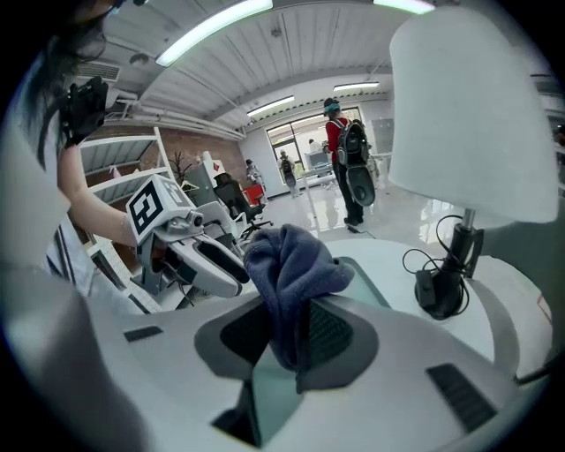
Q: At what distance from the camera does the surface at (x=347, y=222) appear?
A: 1.69 m.
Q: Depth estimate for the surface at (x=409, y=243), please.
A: 1.05 m.
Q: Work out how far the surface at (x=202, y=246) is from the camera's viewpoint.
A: 0.19 m.
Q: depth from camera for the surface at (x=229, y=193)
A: 1.85 m.
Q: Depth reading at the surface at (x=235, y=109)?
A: 2.45 m.
